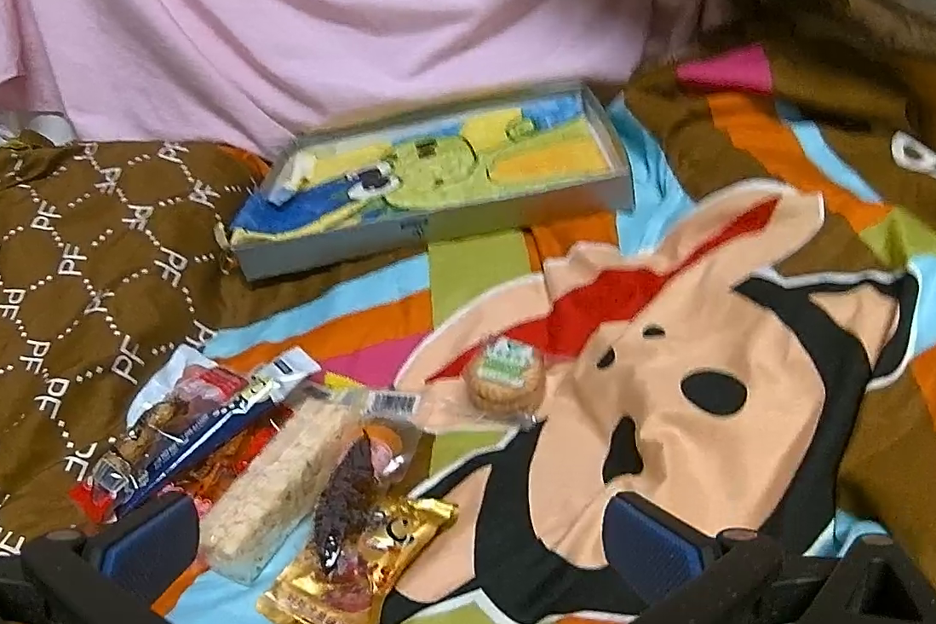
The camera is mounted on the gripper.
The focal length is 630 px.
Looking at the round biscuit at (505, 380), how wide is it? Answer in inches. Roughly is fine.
roughly 2 in

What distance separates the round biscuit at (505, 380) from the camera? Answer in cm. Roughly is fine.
roughly 40 cm

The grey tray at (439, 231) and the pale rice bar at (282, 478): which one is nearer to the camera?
the pale rice bar

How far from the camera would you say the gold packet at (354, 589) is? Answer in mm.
roughly 296 mm

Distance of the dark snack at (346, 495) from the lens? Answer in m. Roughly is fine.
roughly 0.33 m

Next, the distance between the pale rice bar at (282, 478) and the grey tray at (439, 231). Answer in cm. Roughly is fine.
roughly 26 cm

